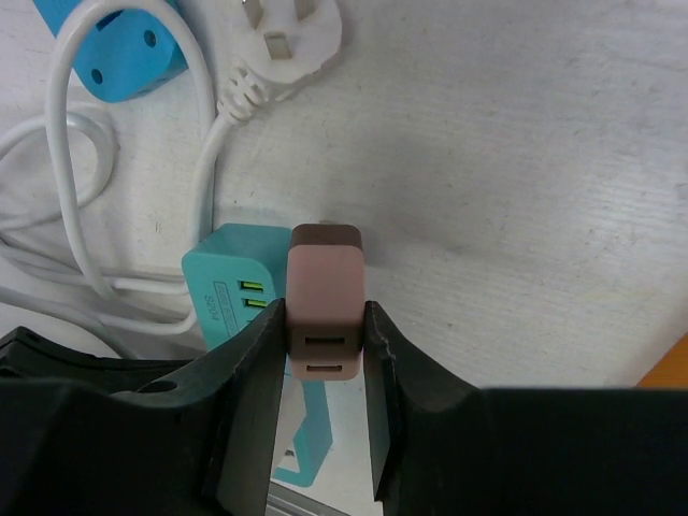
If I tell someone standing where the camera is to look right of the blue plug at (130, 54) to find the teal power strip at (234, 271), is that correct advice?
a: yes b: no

a

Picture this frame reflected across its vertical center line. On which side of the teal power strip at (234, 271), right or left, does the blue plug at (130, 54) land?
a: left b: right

b

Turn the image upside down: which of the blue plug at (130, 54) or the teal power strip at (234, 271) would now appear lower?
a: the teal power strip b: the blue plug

b

